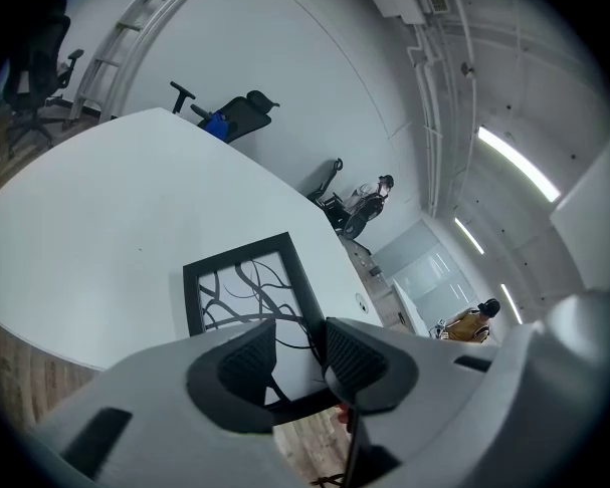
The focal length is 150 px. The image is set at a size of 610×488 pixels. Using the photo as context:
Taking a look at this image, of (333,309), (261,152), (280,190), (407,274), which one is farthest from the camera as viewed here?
(407,274)

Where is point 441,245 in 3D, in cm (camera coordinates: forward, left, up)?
(410.4, -457.2, -5.0)

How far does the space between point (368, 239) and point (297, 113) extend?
4.112 m

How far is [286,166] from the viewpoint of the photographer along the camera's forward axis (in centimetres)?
211.6

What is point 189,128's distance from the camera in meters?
0.317

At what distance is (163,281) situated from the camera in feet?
0.386

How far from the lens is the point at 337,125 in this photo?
1834 millimetres

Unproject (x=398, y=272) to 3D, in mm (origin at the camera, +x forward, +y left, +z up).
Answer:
(4843, -3295, -1011)

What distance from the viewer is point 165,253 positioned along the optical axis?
0.134 meters

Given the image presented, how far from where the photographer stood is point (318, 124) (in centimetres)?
175.6

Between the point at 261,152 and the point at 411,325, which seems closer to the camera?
the point at 411,325

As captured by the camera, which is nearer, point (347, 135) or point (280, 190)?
point (280, 190)

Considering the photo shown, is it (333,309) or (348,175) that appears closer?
(333,309)

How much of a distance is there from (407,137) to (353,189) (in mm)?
1541

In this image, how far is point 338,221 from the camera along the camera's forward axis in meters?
2.416

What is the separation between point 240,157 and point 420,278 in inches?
228.38

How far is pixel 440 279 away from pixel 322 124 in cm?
540.4

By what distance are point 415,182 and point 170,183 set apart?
15.502 ft

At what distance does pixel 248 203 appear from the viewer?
322 mm

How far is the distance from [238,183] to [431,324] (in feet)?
19.415

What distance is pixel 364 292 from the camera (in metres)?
0.495

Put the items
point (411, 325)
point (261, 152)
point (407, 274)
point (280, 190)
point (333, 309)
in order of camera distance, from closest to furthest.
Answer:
point (333, 309)
point (280, 190)
point (411, 325)
point (261, 152)
point (407, 274)

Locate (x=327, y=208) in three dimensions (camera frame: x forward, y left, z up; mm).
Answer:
(2519, -374, 605)
